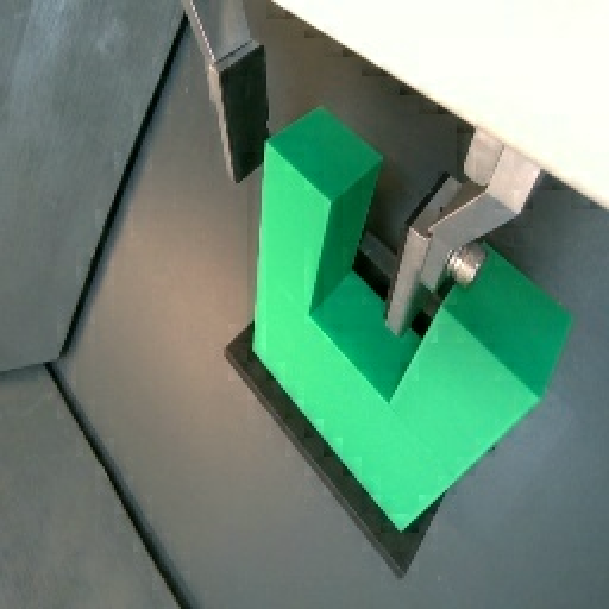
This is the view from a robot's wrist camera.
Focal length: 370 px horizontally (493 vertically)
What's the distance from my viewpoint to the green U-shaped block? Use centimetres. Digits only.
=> 13.1
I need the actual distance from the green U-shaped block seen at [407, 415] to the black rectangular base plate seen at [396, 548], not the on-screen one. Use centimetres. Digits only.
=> 6.4
